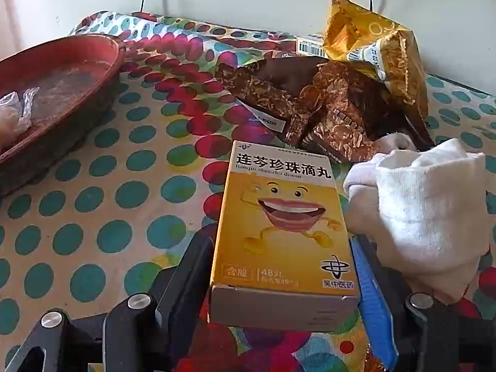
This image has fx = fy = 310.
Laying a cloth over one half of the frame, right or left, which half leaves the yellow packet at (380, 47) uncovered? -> left
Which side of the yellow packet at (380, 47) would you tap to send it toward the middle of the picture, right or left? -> right
